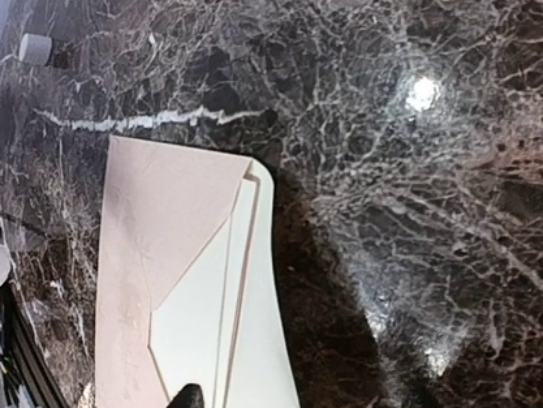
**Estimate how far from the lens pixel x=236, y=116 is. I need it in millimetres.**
154 millimetres

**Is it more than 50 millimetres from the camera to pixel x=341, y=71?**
yes

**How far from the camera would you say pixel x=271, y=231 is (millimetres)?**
141 millimetres

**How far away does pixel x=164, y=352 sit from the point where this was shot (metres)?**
0.182 metres

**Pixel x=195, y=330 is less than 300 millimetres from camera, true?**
yes

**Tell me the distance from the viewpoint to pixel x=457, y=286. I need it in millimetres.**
99 millimetres

